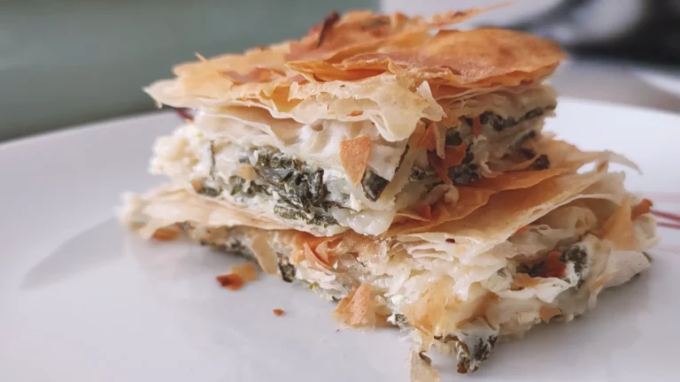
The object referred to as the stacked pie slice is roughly 11.5 centimetres long.
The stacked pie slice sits 19.5 centimetres from the camera.
